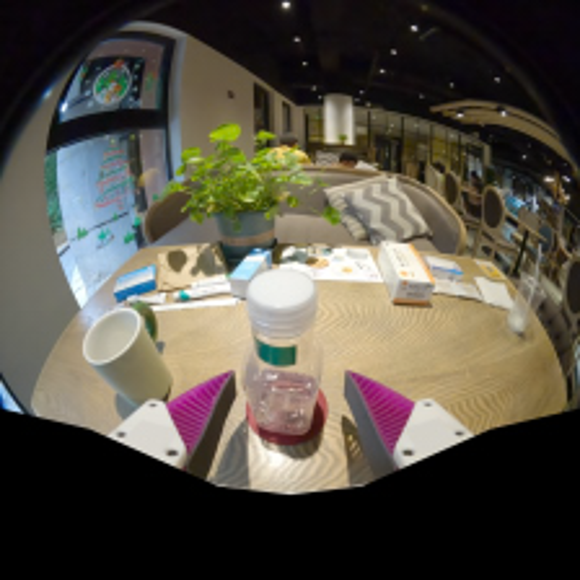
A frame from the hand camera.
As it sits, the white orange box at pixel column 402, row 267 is 5.0 cm tall.
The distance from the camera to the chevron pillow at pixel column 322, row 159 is 323.8 cm.
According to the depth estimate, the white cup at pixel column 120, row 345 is 21.1 cm from the camera.
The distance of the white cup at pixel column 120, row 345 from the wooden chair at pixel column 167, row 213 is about 121.0 cm.
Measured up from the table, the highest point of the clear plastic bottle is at 16.6 cm.
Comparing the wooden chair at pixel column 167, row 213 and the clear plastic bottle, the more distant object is the wooden chair.
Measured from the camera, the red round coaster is 21.8 cm away.
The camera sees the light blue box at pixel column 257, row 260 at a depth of 41.0 cm.
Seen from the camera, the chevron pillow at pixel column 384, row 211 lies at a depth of 107.6 cm.
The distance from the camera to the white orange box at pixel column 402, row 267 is 36.7 cm.
